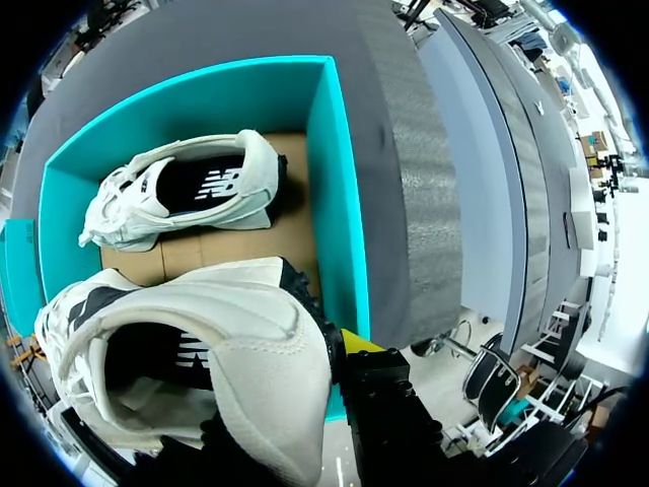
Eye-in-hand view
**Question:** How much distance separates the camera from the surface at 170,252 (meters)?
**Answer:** About 0.229 meters from the camera.

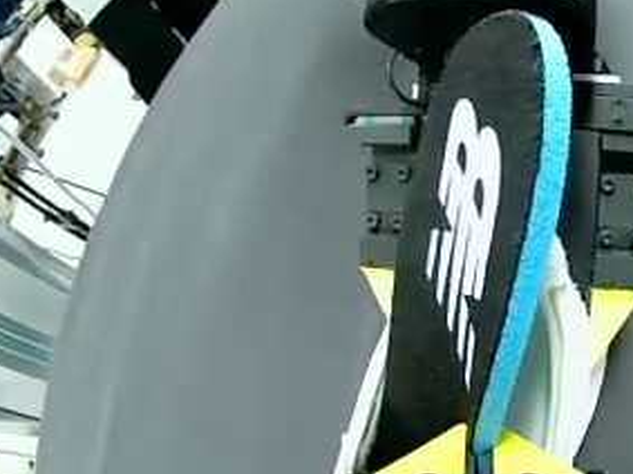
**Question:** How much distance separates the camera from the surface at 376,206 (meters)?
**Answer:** About 0.196 meters from the camera.

